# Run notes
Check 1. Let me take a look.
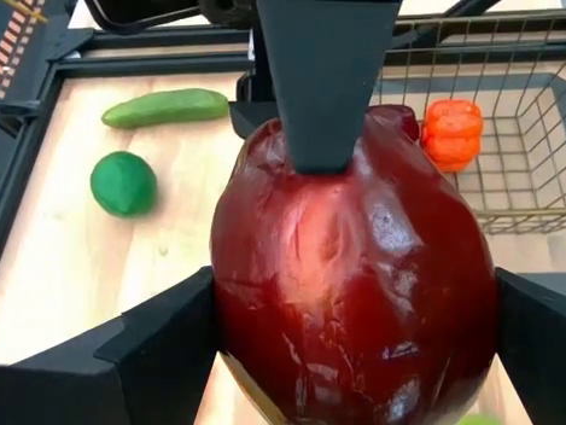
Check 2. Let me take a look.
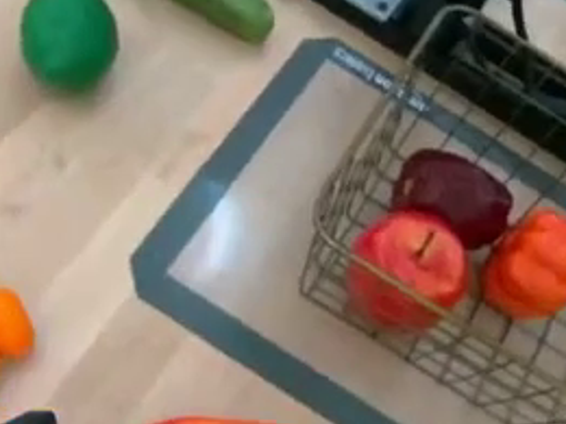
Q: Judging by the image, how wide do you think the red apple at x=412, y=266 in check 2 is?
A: 8.1cm.
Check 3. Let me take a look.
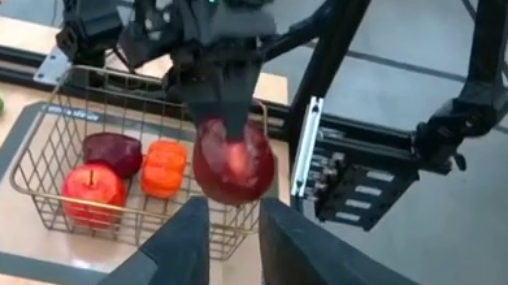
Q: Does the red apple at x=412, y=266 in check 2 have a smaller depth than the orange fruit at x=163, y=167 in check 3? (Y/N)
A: Y.
